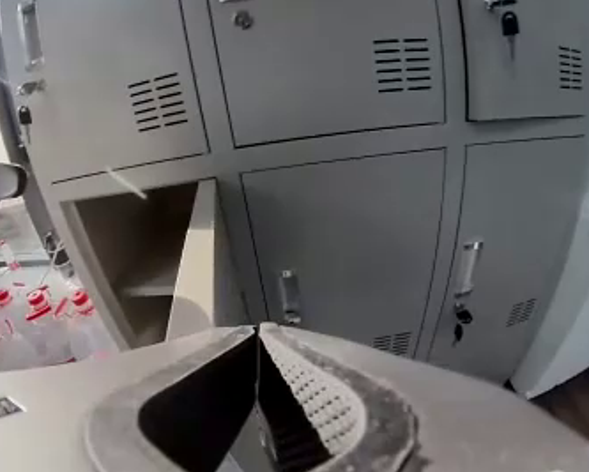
> How far is the grey locker bank @ (313,6) away from the spot at pixel (108,39) (m)? Format: JSON
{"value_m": 0.244}
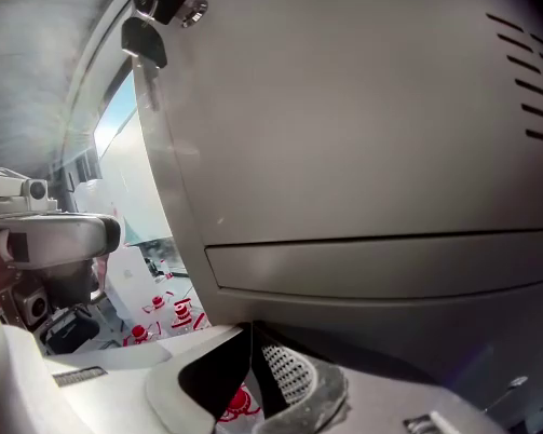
> How far is the spot at pixel (297,199) away from the locker door @ (358,160) (m)? Format: JSON
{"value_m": 0.027}
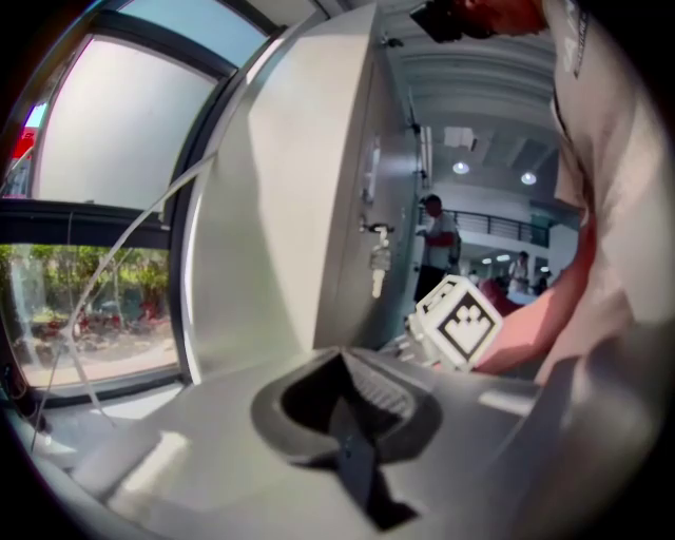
> How far is the spot at pixel (351,324) away from the spot at pixel (269,319) (m)? Format: JSON
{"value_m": 0.105}
